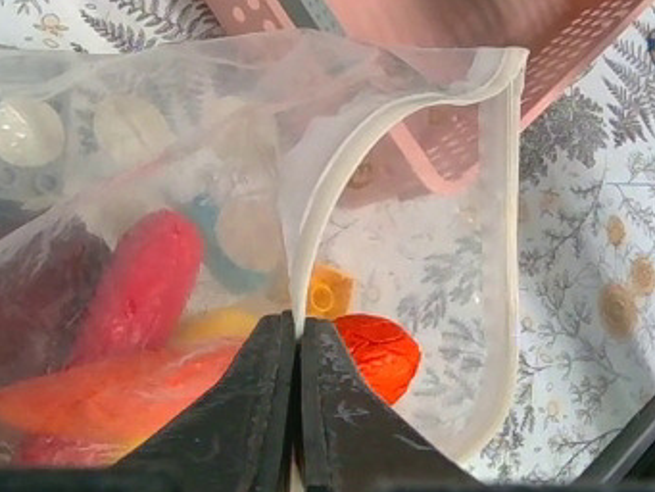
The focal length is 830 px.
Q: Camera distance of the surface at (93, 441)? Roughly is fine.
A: 23 cm
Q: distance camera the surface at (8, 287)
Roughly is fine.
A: 27 cm
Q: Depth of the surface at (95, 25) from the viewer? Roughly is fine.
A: 39 cm
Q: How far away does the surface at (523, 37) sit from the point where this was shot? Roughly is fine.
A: 56 cm
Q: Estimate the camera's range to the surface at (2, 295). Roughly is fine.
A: 26 cm
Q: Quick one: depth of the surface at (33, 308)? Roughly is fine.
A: 26 cm
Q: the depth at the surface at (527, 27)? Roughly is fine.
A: 56 cm
